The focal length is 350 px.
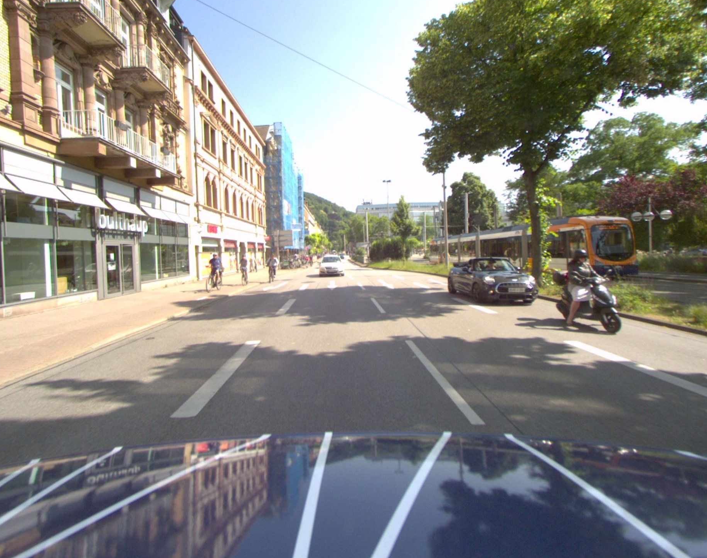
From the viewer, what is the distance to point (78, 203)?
1080cm

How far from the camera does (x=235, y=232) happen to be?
99.9 ft

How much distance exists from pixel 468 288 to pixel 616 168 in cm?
5128

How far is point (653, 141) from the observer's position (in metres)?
46.4

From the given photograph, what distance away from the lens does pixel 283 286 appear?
61.6 ft

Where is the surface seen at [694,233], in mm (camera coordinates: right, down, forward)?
(38750, -5374, 42878)

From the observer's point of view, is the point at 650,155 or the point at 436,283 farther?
the point at 650,155

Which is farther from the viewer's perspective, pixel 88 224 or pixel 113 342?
pixel 88 224

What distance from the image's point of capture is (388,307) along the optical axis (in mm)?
10730

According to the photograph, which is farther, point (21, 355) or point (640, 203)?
point (640, 203)

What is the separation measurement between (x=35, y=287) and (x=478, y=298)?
13520mm

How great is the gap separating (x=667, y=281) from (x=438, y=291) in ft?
35.3

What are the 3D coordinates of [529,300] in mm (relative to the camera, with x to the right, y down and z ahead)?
(4992, 596, 10482)

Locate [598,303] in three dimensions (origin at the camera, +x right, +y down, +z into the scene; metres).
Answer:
(4.69, 0.45, 7.18)

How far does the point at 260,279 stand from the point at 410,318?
18.0m

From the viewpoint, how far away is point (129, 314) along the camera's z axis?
10.2 metres

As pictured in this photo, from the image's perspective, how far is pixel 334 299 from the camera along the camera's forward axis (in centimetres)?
1268

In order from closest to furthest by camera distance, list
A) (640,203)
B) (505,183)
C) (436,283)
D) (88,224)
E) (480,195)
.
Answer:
1. (88,224)
2. (436,283)
3. (640,203)
4. (505,183)
5. (480,195)

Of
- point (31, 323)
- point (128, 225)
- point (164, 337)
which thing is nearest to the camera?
point (164, 337)

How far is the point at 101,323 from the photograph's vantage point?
9.02 metres

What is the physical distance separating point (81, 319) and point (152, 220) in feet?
28.2

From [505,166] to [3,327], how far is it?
15546 mm

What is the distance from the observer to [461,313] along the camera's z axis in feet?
32.4
